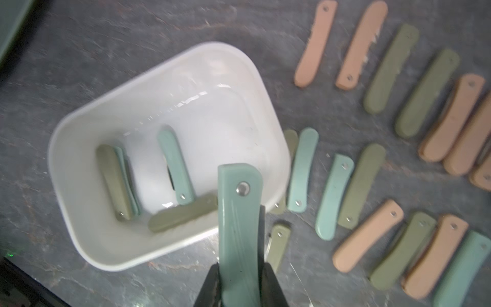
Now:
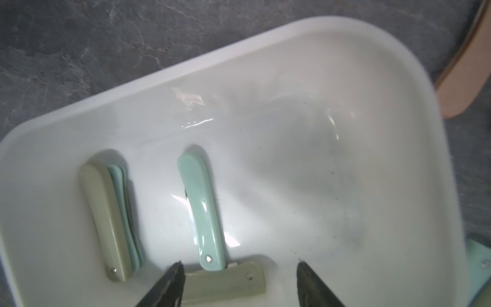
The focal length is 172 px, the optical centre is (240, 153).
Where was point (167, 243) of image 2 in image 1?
[155, 194]
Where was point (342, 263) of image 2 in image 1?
[266, 184]
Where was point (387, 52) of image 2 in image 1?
[233, 53]
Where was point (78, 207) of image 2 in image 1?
[96, 173]
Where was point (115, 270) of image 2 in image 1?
[122, 214]
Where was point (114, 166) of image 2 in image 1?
[117, 147]
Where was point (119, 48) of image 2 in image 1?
[116, 75]
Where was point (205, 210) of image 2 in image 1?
[178, 164]
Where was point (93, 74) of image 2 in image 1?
[101, 93]
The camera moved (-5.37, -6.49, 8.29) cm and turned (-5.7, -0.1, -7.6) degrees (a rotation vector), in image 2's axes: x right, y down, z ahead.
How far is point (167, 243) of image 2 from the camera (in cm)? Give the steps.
In image 1: (155, 194)
Lens distortion: small, but non-square pixels can throw off triangulation
Depth by eye ~ 16.1 cm
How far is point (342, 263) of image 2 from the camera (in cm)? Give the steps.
In image 1: (266, 184)
Lens distortion: small, but non-square pixels can throw off triangulation
Depth by eye ~ 14.2 cm
